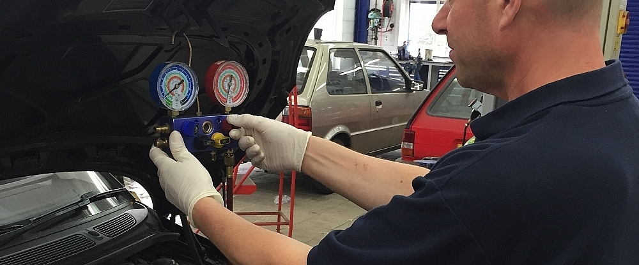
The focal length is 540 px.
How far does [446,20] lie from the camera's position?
1.09 m

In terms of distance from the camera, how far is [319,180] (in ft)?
5.62

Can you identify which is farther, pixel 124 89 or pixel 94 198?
pixel 94 198

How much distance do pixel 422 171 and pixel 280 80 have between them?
535 millimetres

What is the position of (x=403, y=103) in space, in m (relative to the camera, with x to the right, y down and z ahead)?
(0.87, -0.30, 5.57)

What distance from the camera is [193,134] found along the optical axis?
1.53m

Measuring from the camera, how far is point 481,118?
3.40 ft

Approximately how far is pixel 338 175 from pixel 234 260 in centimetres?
51

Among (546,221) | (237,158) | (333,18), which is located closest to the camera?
(546,221)

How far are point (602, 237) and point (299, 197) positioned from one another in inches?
165

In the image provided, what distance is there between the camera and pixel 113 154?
1.55 meters

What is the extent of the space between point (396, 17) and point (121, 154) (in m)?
9.44

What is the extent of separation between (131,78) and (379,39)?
953cm

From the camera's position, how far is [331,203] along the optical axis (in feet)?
15.8

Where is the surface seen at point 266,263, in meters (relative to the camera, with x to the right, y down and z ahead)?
(-0.11, 0.28, 1.16)

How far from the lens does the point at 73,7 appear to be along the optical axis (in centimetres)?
111

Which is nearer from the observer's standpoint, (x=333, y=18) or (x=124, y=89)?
(x=124, y=89)

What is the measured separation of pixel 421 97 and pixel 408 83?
13.8 inches

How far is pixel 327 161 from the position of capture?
1.68 metres

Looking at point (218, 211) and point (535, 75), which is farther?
point (218, 211)

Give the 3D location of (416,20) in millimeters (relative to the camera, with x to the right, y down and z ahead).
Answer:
(1918, -2216, 10711)

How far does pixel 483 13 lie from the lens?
0.99 m

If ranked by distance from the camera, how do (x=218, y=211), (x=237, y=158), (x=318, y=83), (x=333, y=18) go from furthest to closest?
(x=333, y=18) → (x=318, y=83) → (x=237, y=158) → (x=218, y=211)
